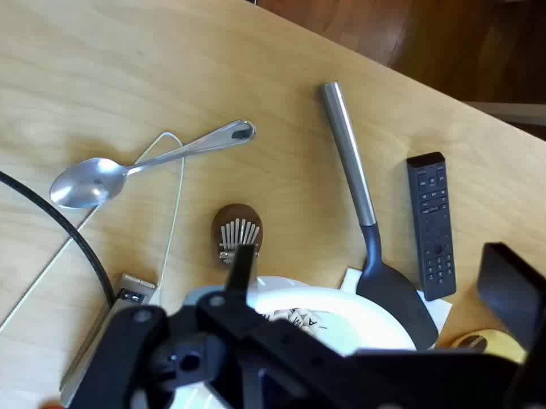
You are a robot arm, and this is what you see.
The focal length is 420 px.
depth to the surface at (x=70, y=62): 370 mm
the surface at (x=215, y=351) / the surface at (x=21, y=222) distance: 349 mm
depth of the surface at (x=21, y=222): 390 mm
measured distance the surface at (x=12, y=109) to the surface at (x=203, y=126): 161 mm
